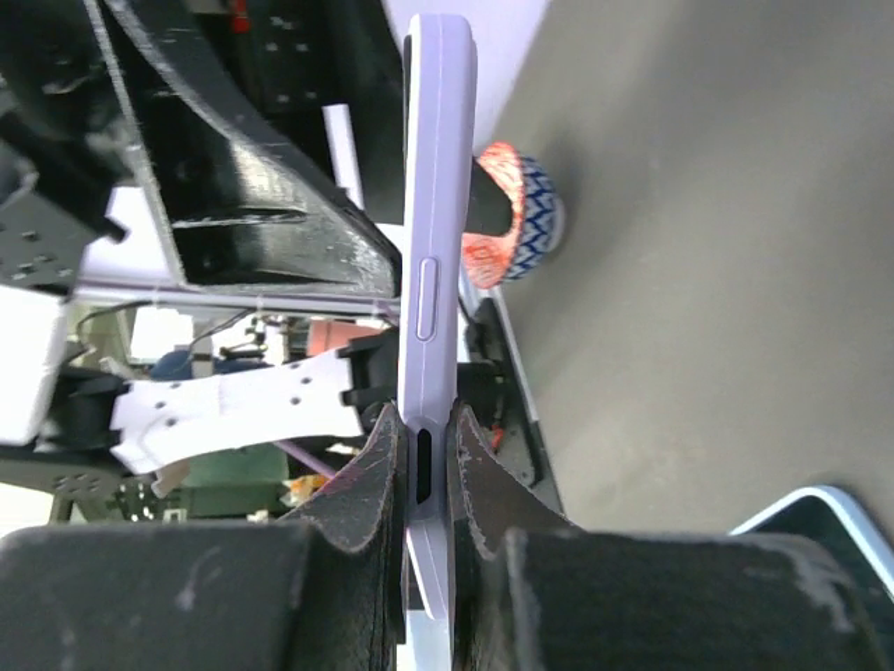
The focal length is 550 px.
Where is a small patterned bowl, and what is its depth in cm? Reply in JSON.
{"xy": [495, 259], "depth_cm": 44.4}
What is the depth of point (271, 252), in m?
0.176
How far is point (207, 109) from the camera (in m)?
0.152
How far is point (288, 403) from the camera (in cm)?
45.3
